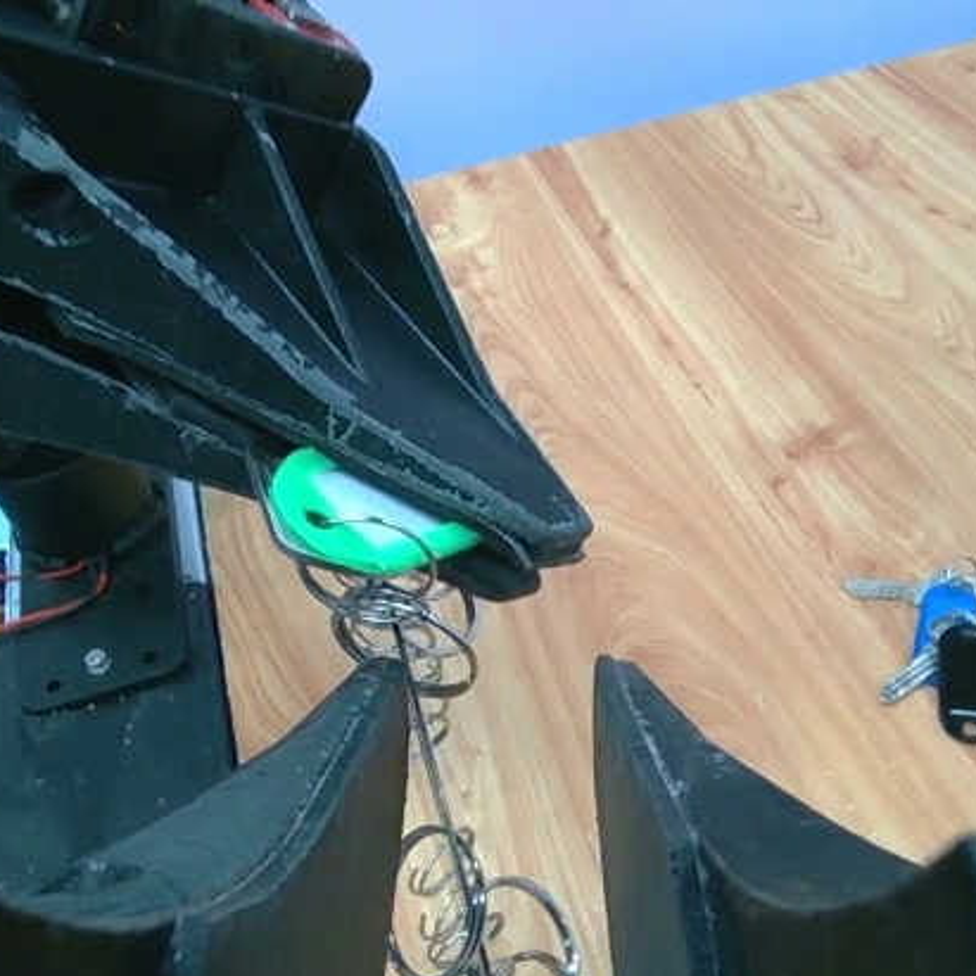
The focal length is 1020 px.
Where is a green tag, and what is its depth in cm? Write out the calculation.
Position in the image: (336, 516)
Opposite edges: (272, 482), (426, 561)
Span in pixels = √((426 - 272)² + (561 - 482)²) = 173 px
Real span ≈ 2.2 cm
Distance = focal length × real span / span in pixels = 1020 × 2.2 / 173 = 13.0 cm
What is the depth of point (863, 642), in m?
0.403
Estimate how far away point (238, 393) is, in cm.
13.2
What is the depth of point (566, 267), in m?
0.588
